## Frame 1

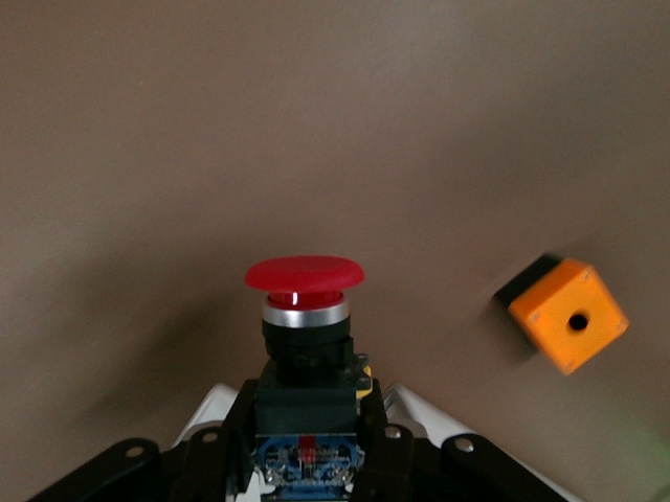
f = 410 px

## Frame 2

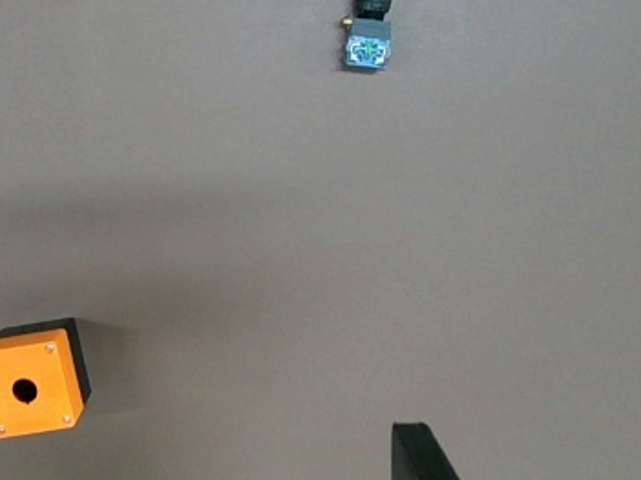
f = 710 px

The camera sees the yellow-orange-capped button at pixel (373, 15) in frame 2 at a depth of 22.5 in.
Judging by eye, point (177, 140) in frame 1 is 13.9 in from the camera.
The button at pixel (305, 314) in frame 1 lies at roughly 5.0 in from the camera.
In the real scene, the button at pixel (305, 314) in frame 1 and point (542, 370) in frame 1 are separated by 16.2 in, point to point.
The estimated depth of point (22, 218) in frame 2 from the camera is 23.9 in.
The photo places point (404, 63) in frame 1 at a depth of 14.1 in.
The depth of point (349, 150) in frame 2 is 24.3 in.
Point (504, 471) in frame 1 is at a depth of 3.8 in.
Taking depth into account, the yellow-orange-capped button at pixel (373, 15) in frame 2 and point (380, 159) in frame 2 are 4.8 in apart.
